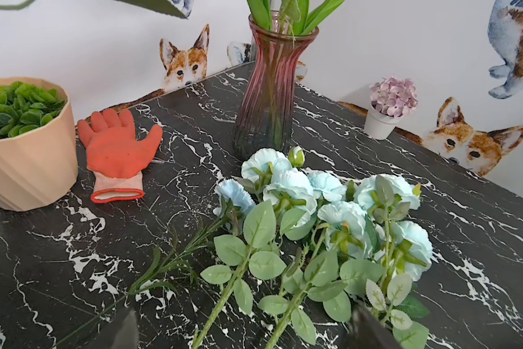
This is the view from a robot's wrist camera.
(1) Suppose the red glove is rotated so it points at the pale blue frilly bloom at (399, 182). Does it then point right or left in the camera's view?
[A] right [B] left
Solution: A
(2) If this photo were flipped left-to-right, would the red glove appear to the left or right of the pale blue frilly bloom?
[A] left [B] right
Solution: B
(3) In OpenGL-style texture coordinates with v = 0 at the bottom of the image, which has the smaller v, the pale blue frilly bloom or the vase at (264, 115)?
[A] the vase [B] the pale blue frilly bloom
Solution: B
